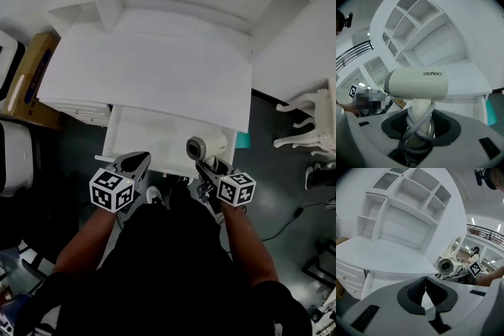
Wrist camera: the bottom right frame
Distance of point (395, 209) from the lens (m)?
0.533 meters
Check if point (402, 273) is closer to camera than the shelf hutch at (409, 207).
yes
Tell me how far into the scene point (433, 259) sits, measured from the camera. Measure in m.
1.273 meters
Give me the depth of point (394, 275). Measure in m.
0.367 meters
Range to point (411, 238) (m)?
0.808 meters
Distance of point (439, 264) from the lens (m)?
0.195 meters
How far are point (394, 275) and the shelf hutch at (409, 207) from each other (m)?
0.694 meters
